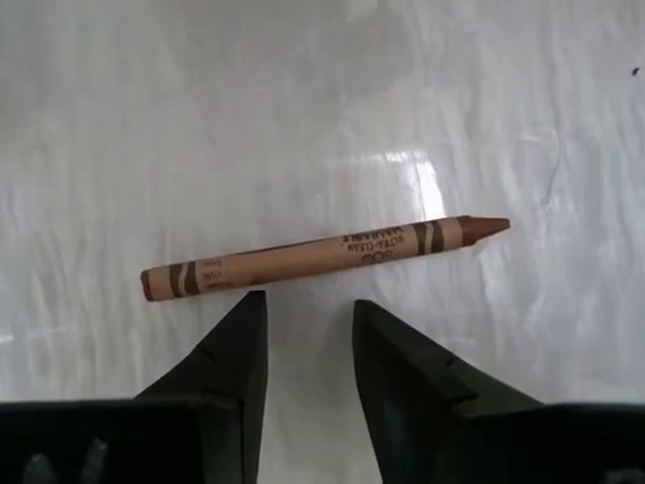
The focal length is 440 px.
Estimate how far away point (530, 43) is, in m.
0.110
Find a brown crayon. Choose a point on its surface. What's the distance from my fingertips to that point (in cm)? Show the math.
Where the fingertips would meet: pixel (318, 319), depth ≈ 10.9 cm
Brown crayon: pixel (324, 256), depth ≈ 10.8 cm
Forward = object depth - fingertip depth = 10.8 - 10.9 = -0.1 cm
Right of the fingertips ≈ 0.1 cm
Down from the fingertips ≈ -1.6 cm
Distance = √(forward² + right² + down²) = √((-0.1)² + 0.1² + (-1.6)²) = 1.6 cm
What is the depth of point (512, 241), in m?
0.107
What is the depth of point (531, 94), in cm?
11.0
